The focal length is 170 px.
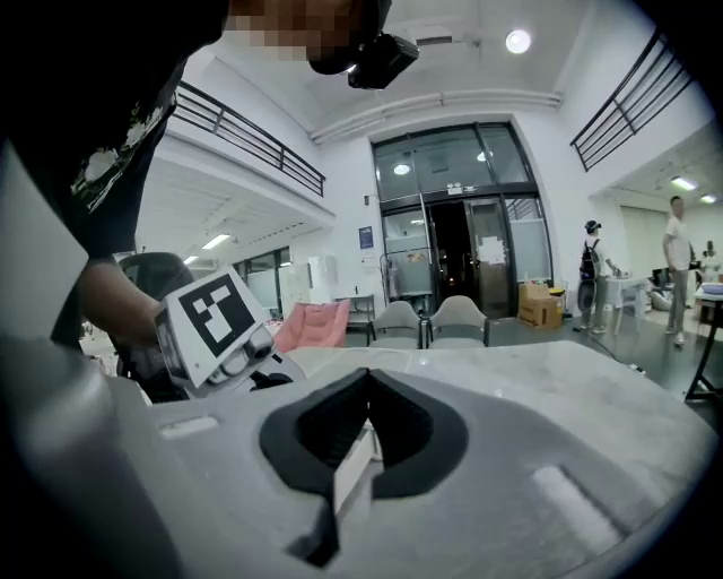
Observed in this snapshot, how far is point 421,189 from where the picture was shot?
11.332 feet

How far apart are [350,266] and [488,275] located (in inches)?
116.97

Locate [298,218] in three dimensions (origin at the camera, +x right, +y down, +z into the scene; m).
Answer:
(-1.357, -1.316, 3.170)

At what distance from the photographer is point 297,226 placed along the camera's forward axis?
400.8 centimetres

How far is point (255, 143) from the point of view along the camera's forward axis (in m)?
2.032

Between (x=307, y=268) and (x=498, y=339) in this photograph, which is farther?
(x=307, y=268)

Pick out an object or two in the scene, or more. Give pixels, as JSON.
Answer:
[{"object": "box", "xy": [353, 469]}]

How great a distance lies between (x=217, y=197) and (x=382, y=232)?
3.255 m

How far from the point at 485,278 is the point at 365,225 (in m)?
2.793

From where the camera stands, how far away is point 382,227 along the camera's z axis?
3.728 metres

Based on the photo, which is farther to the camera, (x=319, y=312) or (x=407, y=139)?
(x=407, y=139)

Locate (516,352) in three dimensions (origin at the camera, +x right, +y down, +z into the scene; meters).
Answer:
(0.518, 0.235, 0.446)

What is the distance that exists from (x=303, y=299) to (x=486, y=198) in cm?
466.3

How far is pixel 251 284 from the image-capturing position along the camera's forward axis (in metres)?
5.017

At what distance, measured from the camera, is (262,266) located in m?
4.860

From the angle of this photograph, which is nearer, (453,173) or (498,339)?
(498,339)

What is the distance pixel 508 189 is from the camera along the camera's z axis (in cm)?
271.1

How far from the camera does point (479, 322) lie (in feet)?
4.343
